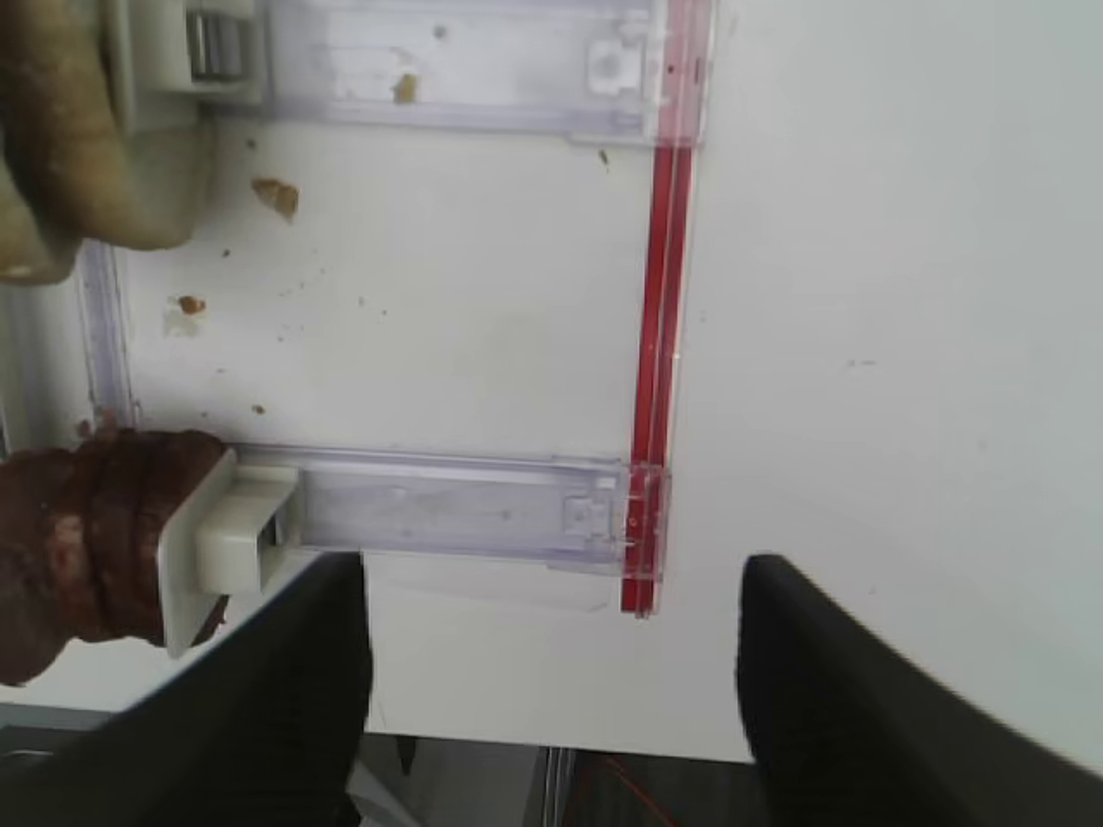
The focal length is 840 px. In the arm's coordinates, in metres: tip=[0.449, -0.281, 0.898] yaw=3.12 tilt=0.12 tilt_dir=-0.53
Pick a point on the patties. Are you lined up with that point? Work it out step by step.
Patties: pixel (87, 545)
Going straight down, the gripper lands at: (601, 357)
Error right in the image: about -0.124 m
Error up in the image: about -0.037 m
Image right, in the arm's axes = (cos(yaw), sin(yaw)) = (cos(3.12), sin(3.12)) = (-1.000, 0.022)
Image up, in the arm's axes = (-sin(yaw), cos(yaw)) = (-0.022, -1.000)
Move = error right * image right + error up * image up = -0.124 * (-1.000, 0.022) + (-0.037) * (-0.022, -1.000) = (0.125, 0.034) m
New position = tip + move = (0.449, -0.281) + (0.125, 0.034) = (0.574, -0.247) m
Length of the move = sqrt(0.125^2 + 0.034^2) = 0.130 m
Lined up (within 0.02 m)? 0.130 >= 0.02, so no
